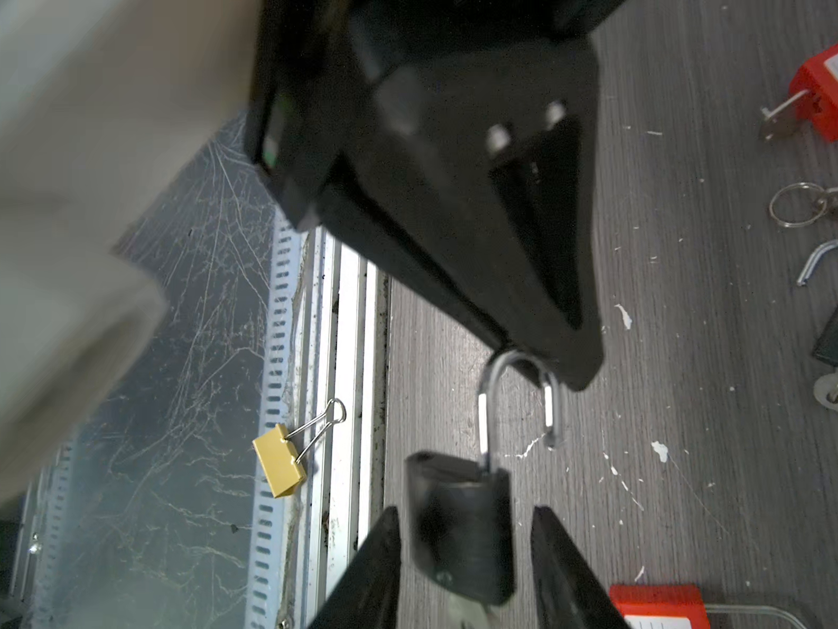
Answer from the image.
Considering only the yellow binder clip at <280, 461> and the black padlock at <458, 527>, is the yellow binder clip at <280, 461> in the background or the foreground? The background
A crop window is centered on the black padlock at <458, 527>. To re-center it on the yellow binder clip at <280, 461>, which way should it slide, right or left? Left
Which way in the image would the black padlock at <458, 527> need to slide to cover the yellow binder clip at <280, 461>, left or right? Left
